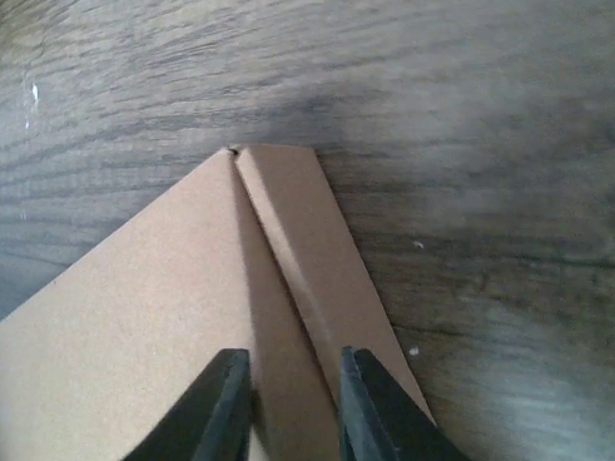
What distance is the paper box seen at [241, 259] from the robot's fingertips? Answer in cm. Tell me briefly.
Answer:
2.5 cm, roughly.
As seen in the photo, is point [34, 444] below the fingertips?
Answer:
Yes.
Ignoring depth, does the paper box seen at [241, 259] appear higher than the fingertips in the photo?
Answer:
Yes.
